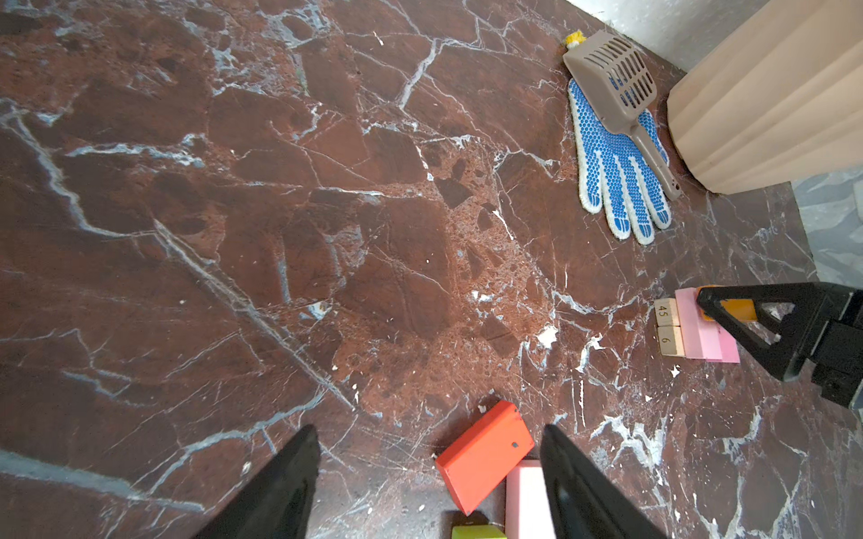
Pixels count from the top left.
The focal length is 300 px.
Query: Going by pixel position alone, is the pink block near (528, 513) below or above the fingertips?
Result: Below.
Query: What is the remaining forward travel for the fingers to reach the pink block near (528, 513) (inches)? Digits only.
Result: 1.6
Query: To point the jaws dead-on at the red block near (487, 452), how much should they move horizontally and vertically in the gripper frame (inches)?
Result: right 1.4; down 3.5
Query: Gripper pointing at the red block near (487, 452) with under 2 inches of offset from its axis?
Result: No.
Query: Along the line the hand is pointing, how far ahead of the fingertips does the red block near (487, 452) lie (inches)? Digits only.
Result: 2.2
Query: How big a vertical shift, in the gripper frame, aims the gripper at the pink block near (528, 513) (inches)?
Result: down 4.8
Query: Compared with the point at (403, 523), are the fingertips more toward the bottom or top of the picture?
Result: Top.
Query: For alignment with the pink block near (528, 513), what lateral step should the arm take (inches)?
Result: right 2.4
